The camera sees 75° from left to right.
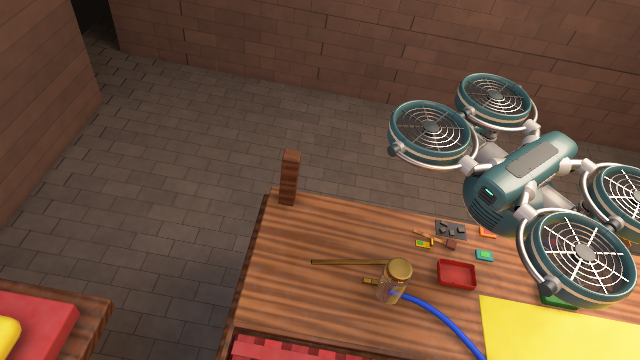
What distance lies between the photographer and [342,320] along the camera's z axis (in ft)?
4.714

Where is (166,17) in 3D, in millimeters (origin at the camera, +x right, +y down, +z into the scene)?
(-1163, -1231, 3158)

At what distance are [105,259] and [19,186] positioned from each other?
0.675m

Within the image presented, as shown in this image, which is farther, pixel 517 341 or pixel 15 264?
pixel 15 264

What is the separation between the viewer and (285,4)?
9.699 feet

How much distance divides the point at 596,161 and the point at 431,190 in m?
1.519

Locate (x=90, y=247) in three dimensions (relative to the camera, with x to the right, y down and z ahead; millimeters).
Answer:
(-1251, 368, 2273)

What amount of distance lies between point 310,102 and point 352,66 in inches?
17.02

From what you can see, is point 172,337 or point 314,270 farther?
point 172,337

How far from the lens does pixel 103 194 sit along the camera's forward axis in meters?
2.510

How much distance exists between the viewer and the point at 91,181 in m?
2.561

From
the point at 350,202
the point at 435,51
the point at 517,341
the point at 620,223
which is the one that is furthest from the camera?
the point at 435,51

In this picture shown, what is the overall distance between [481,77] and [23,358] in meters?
1.711

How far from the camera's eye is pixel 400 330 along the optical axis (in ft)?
4.726

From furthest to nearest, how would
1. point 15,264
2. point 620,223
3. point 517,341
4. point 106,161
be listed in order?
point 106,161 > point 15,264 > point 517,341 > point 620,223

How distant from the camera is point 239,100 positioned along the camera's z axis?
10.654 ft

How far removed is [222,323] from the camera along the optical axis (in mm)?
2096

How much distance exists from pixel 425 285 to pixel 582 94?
2480 mm

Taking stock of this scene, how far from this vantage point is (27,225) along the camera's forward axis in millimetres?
2310

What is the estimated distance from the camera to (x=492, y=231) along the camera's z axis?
1.273 m

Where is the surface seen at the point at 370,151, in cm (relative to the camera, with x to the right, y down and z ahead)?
(37.1, -20.9, 306.2)

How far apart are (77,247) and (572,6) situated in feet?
10.954

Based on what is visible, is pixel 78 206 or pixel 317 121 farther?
pixel 317 121
